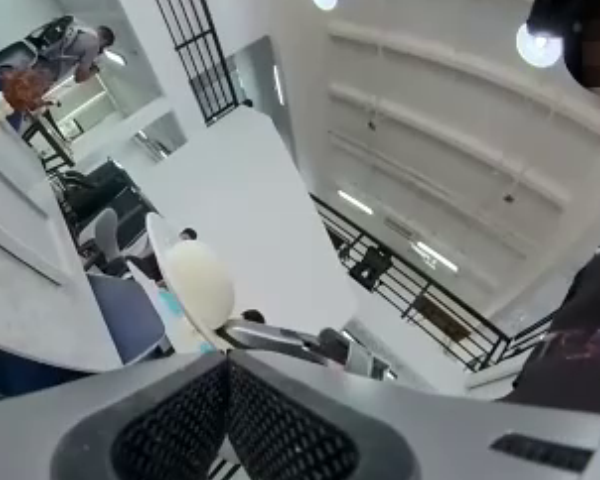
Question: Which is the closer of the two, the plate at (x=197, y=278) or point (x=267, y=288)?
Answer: Weighing the plate at (x=197, y=278) against point (x=267, y=288) for camera distance, the nearer is the plate at (x=197, y=278).

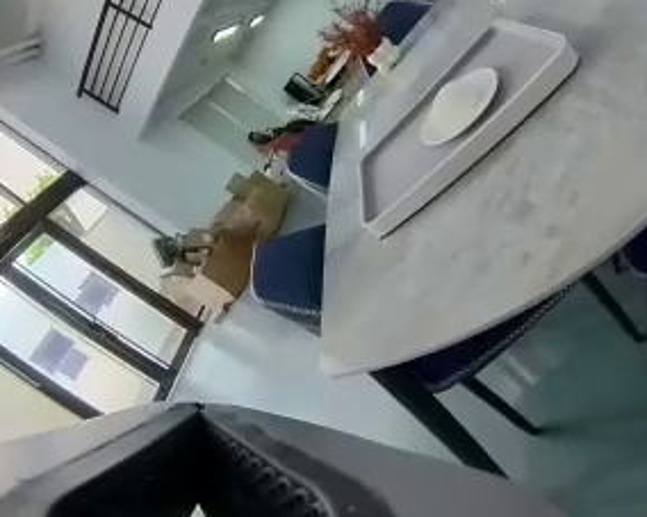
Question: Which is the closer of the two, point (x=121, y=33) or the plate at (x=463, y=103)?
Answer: Weighing point (x=121, y=33) against the plate at (x=463, y=103) for camera distance, the nearer is the plate at (x=463, y=103).

